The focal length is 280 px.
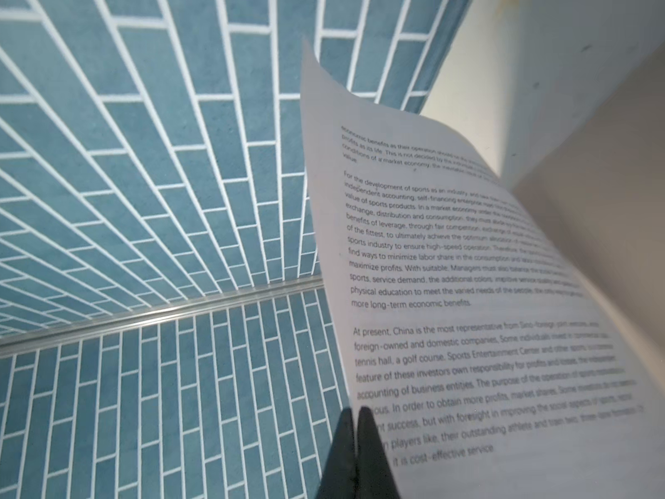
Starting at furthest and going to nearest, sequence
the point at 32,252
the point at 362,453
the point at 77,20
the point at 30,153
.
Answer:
1. the point at 32,252
2. the point at 30,153
3. the point at 77,20
4. the point at 362,453

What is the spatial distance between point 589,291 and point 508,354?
0.11 m

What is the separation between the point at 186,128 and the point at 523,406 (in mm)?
375

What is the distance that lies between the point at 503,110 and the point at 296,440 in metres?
0.74

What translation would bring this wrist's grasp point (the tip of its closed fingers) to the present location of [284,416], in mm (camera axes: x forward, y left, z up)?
(599, 123, -335)

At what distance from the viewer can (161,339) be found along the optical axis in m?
0.73

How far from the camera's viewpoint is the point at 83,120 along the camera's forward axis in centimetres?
29.6

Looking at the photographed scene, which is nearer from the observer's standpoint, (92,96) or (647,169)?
(647,169)

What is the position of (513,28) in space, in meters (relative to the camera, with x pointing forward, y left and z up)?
(0.215, -0.142, 0.162)

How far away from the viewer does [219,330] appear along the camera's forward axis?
0.76 metres

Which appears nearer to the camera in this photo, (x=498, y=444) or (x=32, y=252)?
(x=498, y=444)

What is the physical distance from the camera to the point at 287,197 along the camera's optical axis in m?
0.48

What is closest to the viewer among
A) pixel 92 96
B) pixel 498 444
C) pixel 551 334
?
pixel 498 444

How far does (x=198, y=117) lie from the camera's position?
32.0cm

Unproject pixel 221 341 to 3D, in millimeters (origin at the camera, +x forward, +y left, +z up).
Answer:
(747, 286, -228)

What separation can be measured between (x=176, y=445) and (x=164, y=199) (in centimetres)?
54.4

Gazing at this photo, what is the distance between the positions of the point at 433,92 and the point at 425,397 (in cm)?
31.7

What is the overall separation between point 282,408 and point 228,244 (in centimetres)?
41.1

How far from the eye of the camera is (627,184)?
154mm

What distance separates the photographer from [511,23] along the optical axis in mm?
216

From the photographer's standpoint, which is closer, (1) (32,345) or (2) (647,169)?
(2) (647,169)

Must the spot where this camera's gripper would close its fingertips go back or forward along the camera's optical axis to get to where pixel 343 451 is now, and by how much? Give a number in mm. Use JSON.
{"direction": "back", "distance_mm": 21}

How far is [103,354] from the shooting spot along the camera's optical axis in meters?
0.70

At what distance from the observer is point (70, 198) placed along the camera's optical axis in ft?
1.23

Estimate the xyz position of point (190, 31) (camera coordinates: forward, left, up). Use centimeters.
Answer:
(25.0, 11.7, 17.0)

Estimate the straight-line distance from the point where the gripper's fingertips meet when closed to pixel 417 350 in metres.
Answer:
0.04

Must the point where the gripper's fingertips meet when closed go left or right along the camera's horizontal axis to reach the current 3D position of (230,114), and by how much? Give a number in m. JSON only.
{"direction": "left", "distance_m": 0.117}
